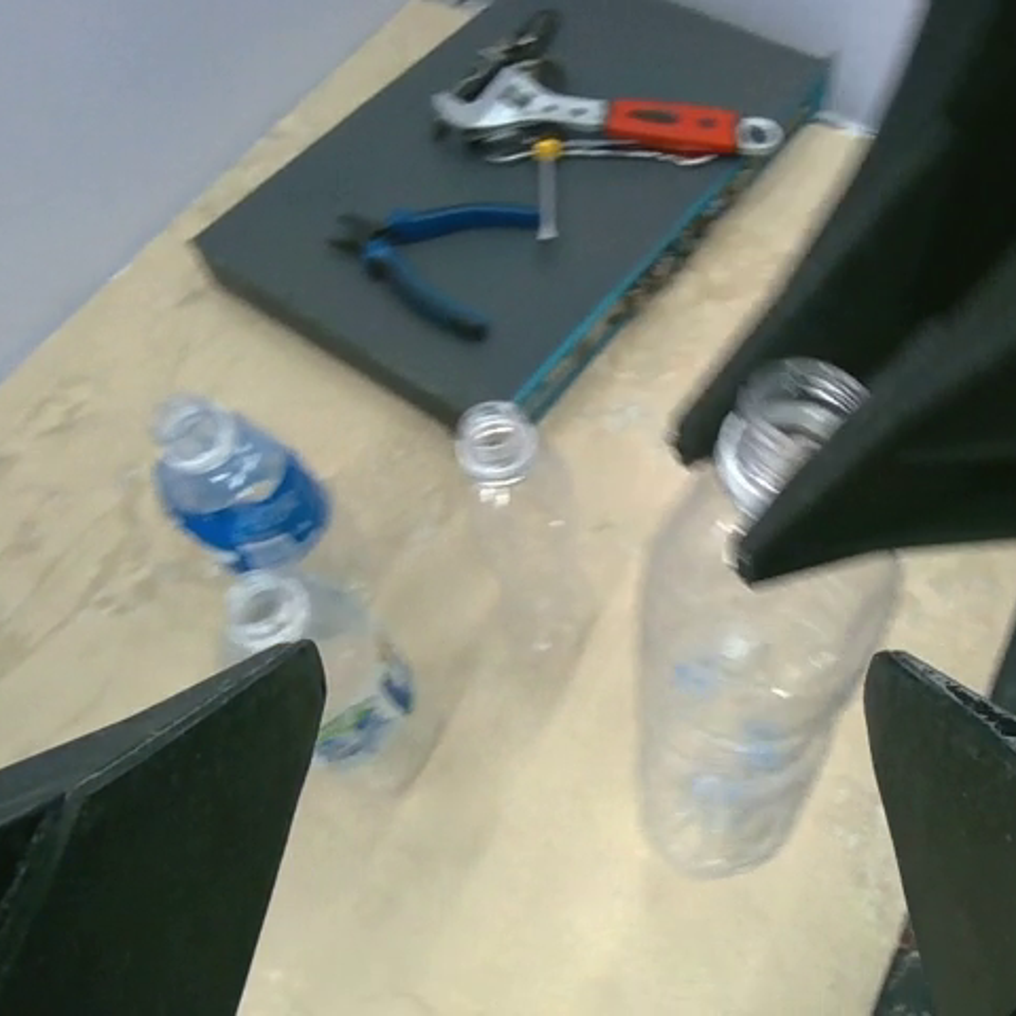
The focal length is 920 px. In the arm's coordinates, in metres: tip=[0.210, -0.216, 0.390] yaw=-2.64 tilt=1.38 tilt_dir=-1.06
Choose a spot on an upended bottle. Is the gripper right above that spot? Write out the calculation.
Upended bottle: at (284, 604)
Going straight down, the gripper lands at: (647, 937)
Error right in the image ≈ -0.141 m
Error up in the image ≈ 0.102 m
Image right, in the arm's axes = (cos(yaw), sin(yaw)) = (cos(-2.64), sin(-2.64)) = (-0.877, -0.481)
Image up, in the arm's axes = (-sin(yaw), cos(yaw)) = (0.481, -0.877)
Move = error right × image right + error up × image up = -0.141 × (-0.877, -0.481) + 0.102 × (0.481, -0.877) = (0.173, -0.022) m
New position = tip + move = (0.210, -0.216) + (0.173, -0.022) = (0.383, -0.238) m
Length of the move = √(0.173² + (-0.022)²) = 0.174 m
Lined up (within 0.02 m)? 0.174 ≥ 0.02, so no
